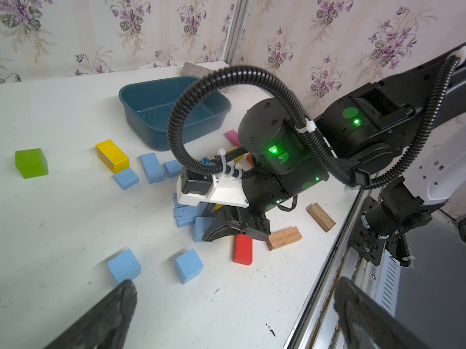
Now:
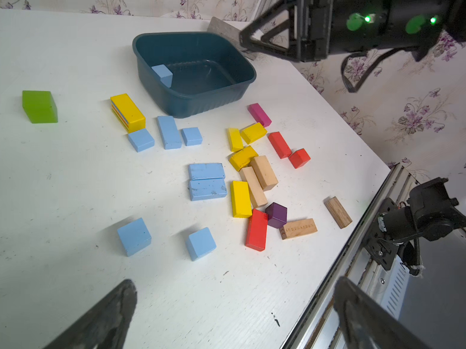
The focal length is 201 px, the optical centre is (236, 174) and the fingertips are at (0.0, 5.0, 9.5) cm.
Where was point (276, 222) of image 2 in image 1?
[261, 235]
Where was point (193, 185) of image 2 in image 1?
[178, 212]
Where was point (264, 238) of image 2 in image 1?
[251, 252]
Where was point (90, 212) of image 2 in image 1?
[82, 251]
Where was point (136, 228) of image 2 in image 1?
[125, 259]
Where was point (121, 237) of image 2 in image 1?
[112, 270]
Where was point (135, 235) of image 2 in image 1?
[125, 266]
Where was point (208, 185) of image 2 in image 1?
[192, 210]
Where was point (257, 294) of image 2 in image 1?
[249, 307]
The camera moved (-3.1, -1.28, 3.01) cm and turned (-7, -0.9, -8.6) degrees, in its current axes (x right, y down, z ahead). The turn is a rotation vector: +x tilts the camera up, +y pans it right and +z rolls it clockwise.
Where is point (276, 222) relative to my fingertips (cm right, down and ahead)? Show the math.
Match in image 1: (261, 235)
Lens distortion: small
With the camera's turn undone = (261, 235) rotated by (7, 0.9, 8.6) degrees = (256, 212)
Shift in x = 256 - 276 = -20 px
Pixels from centre = 256 - 236 = 20 px
Depth = (focal length * move right - pixels from centre * move ahead) / shift = (201 * (-3.1) - 20 * 3.01) / (-20) = (-623.1 - 60.2) / (-20) = -683.3 / (-20) = 34.2 cm
Right of the camera: about 6.9 cm
Down from the camera: about 7.7 cm
Offset = (right, down, depth) - fingertips = (6.9, 7.7, 34.2) - (0.0, 5.0, 9.5) = (6.9, 2.7, 24.7) cm
Is that point where the fingertips would close? no
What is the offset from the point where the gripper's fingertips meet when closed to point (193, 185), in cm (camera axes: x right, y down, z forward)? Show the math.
Match in image 1: (178, 212)
Lens distortion: small
With the camera's turn undone = (178, 212) rotated by (7, 0.9, 8.6) degrees = (179, 178)
Shift in x = 179 - 193 = -14 px
Pixels from centre = 179 - 236 = -57 px
Depth = (focal length * move right - pixels from centre * move ahead) / shift = (201 * (-3.1) - (-57) * 3.01) / (-14) = (-623.1 - (-171.57)) / (-14) = -451.53 / (-14) = 32.3 cm
Right of the camera: about -6.8 cm
Down from the camera: about 1.6 cm
Offset = (right, down, depth) - fingertips = (-6.8, 1.6, 32.3) - (0.0, 5.0, 9.5) = (-6.8, -3.4, 22.8) cm
Is that point where the fingertips would close? no
